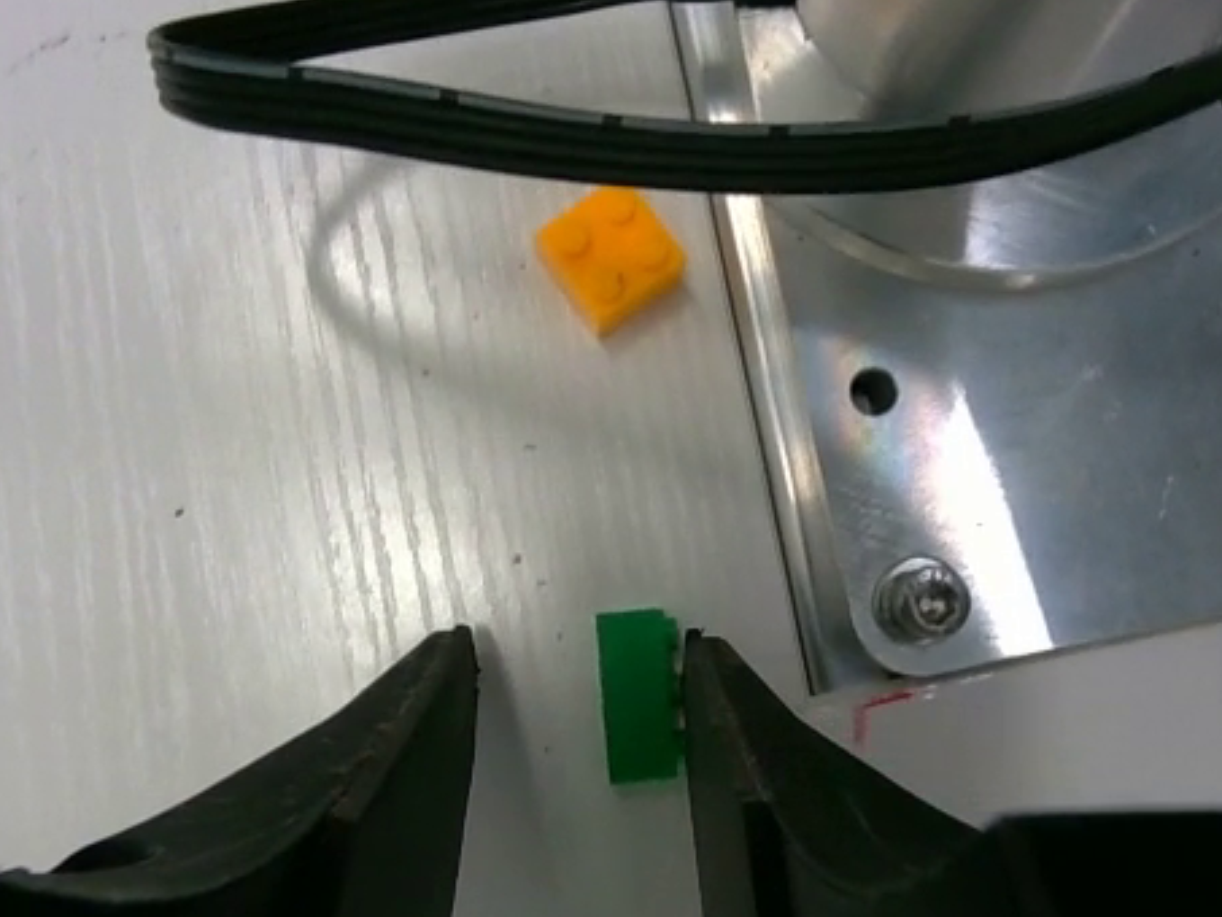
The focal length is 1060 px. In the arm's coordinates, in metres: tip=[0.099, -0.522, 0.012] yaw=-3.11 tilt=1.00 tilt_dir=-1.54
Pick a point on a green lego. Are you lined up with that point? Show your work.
Green lego: pixel (640, 640)
Spot straight below the gripper: (576, 664)
Offset right in the picture: about 0.009 m
Offset up in the picture: about 0.003 m
Picture right, in the arm's axes = (cos(yaw), sin(yaw)) = (cos(-3.11), sin(-3.11)) = (-1.000, -0.032)
Picture up, in the arm's axes = (-sin(yaw), cos(yaw)) = (0.032, -1.000)
Move = offset right * picture right + offset up * picture up = 0.009 * (-1.000, -0.032) + 0.003 * (0.032, -1.000) = (-0.009, -0.003) m
New position = tip + move = (0.099, -0.522) + (-0.009, -0.003) = (0.090, -0.525) m
Distance to move = sqrt((-0.009)^2 + (-0.003)^2) = 0.009 m
Lined up (within 0.02 m)? 0.009 < 0.02, so yes
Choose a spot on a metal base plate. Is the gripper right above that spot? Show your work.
Metal base plate: pixel (1101, 438)
Spot straight below the gripper: (576, 664)
Offset right in the picture: about 0.073 m
Offset up in the picture: about 0.030 m
Picture right, in the arm's axes = (cos(yaw), sin(yaw)) = (cos(-3.11), sin(-3.11)) = (-1.000, -0.032)
Picture up, in the arm's axes = (-sin(yaw), cos(yaw)) = (0.032, -1.000)
Move = offset right * picture right + offset up * picture up = 0.073 * (-1.000, -0.032) + 0.030 * (0.032, -1.000) = (-0.072, -0.032) m
New position = tip + move = (0.099, -0.522) + (-0.072, -0.032) = (0.027, -0.554) m
Distance to move = sqrt((-0.072)^2 + (-0.032)^2) = 0.079 m
Lined up (within 0.02 m)? 0.079 >= 0.02, so no
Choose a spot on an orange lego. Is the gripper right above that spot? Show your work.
Orange lego: pixel (608, 249)
Spot straight below the gripper: (576, 664)
Offset right in the picture: about 0.005 m
Offset up in the picture: about 0.059 m
Picture right, in the arm's axes = (cos(yaw), sin(yaw)) = (cos(-3.11), sin(-3.11)) = (-1.000, -0.032)
Picture up, in the arm's axes = (-sin(yaw), cos(yaw)) = (0.032, -1.000)
Move = offset right * picture right + offset up * picture up = 0.005 * (-1.000, -0.032) + 0.059 * (0.032, -1.000) = (-0.003, -0.059) m
New position = tip + move = (0.099, -0.522) + (-0.003, -0.059) = (0.096, -0.581) m
Distance to move = sqrt((-0.003)^2 + (-0.059)^2) = 0.059 m
Lined up (within 0.02 m)? 0.059 >= 0.02, so no
